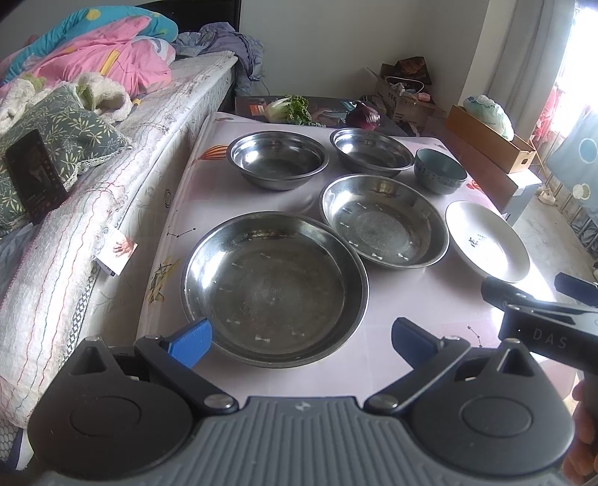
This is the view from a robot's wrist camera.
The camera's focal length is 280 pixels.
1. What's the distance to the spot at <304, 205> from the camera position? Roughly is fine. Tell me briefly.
I'd estimate 425 millimeters.
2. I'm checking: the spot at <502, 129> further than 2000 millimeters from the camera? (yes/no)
no
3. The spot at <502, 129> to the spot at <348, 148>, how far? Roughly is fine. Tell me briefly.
About 936 millimeters, straight-line.
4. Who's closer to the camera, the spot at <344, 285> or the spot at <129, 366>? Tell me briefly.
The spot at <129, 366> is nearer the lens.
